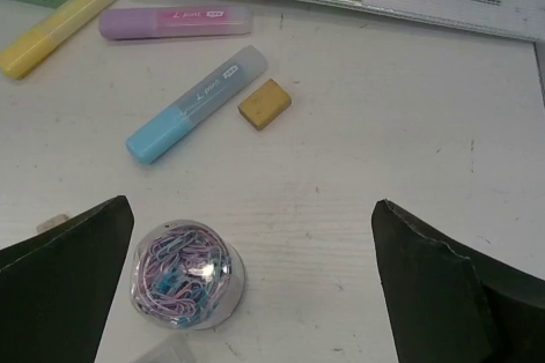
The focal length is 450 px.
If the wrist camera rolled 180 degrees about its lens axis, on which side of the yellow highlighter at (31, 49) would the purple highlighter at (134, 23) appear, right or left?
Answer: left
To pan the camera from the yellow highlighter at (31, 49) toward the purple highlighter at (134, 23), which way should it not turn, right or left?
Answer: left
